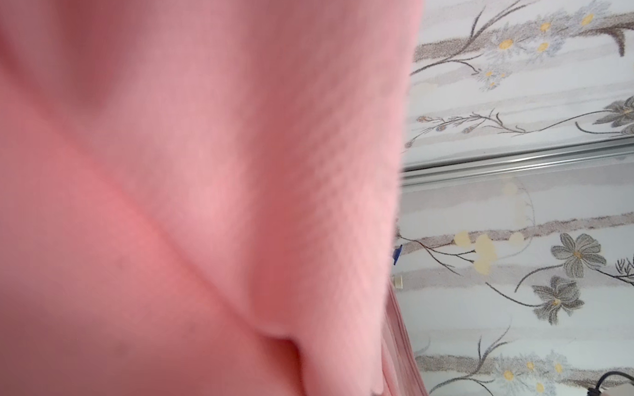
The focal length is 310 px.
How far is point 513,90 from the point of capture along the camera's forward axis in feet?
1.716

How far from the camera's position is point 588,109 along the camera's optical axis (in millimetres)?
572

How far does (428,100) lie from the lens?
0.544 m

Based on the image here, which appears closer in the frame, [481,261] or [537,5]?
[537,5]

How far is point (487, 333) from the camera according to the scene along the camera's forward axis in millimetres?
671

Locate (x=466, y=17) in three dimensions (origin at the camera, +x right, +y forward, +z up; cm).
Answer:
(19.3, 38.8, 21.7)

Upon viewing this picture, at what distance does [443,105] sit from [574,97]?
236 millimetres

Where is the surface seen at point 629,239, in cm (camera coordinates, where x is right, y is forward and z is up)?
(67.7, 62.7, -8.4)

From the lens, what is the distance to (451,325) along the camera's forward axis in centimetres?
69.7

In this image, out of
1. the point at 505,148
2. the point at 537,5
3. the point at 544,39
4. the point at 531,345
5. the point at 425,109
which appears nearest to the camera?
the point at 537,5

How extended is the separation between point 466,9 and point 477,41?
6.4cm

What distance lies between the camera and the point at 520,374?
63.3 cm

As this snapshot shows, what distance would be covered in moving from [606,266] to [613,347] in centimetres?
15.3

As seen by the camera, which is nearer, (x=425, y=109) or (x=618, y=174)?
(x=425, y=109)

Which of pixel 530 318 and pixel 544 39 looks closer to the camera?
pixel 544 39

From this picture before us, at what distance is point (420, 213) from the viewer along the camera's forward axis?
782 mm

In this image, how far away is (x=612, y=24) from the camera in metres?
0.399

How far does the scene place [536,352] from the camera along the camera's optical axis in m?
0.634

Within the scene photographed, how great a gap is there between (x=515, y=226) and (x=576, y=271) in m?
0.146

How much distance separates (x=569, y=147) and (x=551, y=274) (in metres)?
0.285

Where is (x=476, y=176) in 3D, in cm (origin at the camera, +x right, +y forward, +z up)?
(40.3, 75.7, 5.0)

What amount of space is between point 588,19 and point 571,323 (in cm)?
55.9

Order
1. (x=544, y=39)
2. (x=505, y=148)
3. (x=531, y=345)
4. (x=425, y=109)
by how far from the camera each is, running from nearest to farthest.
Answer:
(x=544, y=39) → (x=425, y=109) → (x=531, y=345) → (x=505, y=148)
